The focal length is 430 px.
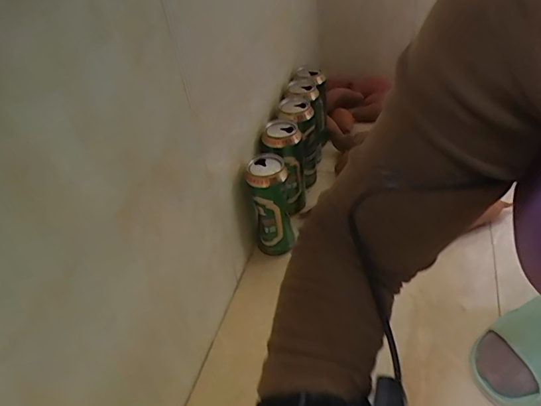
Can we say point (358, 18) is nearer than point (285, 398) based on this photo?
No

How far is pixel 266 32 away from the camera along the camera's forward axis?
0.68 m

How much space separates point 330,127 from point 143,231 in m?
0.58

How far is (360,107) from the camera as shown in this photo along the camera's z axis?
96.2 cm

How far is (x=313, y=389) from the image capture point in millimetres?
279

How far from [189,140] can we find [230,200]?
149 millimetres

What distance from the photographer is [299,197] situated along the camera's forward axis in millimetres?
730

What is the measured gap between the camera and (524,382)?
0.48 meters

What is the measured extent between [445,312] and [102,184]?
1.553 ft

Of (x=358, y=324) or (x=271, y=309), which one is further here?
(x=271, y=309)

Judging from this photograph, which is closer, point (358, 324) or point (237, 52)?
point (358, 324)

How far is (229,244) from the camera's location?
24.01 inches

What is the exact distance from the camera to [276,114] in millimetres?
709

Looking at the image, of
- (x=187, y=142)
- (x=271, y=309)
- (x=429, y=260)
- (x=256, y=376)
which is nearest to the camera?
(x=429, y=260)

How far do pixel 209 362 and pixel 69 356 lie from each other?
25.3 centimetres

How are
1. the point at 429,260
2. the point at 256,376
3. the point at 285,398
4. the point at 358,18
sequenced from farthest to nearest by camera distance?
the point at 358,18 > the point at 256,376 > the point at 429,260 > the point at 285,398

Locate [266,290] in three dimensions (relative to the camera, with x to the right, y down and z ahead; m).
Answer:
(-0.006, 0.132, 0.651)

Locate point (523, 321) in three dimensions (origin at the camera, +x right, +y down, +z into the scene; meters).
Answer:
(0.309, 0.145, 0.525)

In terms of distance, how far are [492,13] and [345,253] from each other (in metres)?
0.17

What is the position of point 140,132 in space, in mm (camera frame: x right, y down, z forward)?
(-110, -60, 364)

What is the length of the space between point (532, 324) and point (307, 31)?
632 millimetres

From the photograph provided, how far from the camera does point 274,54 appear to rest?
2.380 feet

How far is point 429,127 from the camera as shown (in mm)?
259
